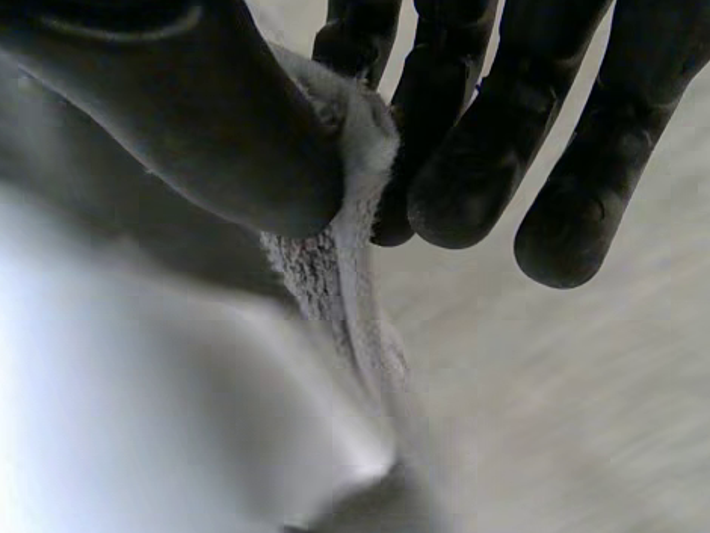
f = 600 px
The photo places point (694, 163) at a depth of 49.8 cm.
For point (402, 317) versus point (620, 446), closer to the camera is point (620, 446).
In camera coordinates, point (706, 476) has a depth of 47.2 cm.
Point (417, 406) appears at a camera distance of 59.8 cm.
